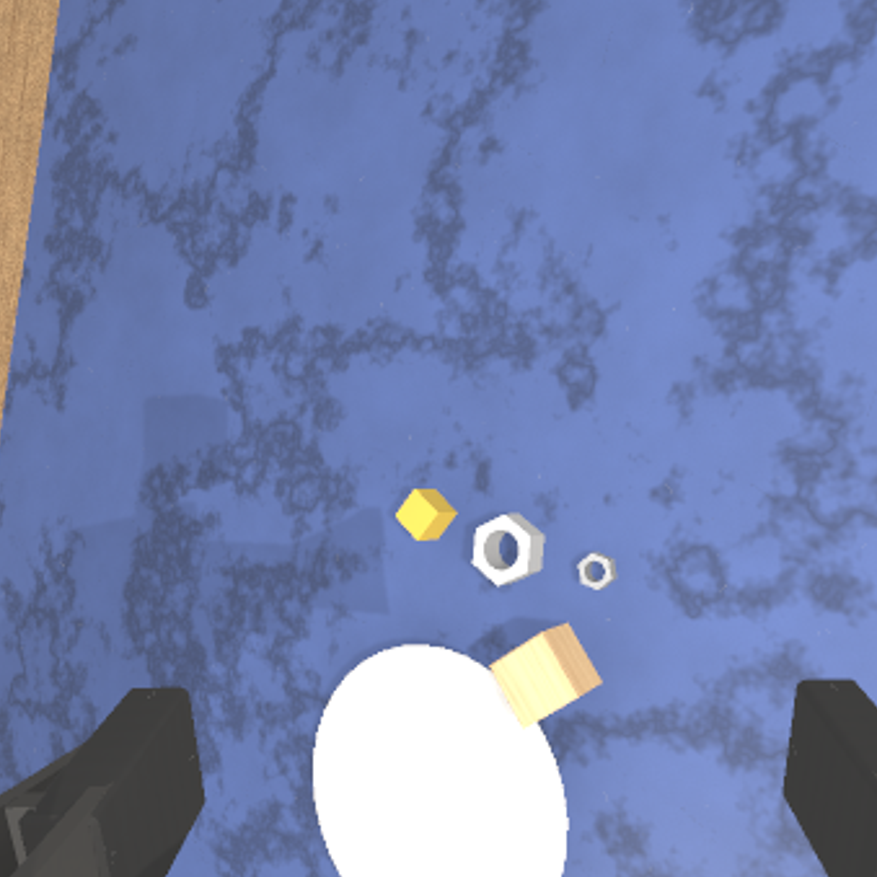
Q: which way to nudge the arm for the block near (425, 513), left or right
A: Left.
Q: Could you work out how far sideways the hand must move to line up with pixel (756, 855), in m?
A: About 0.118 m right, I think.
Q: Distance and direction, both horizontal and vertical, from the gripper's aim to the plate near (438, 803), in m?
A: Roughly 0.030 m left and 0.228 m down.
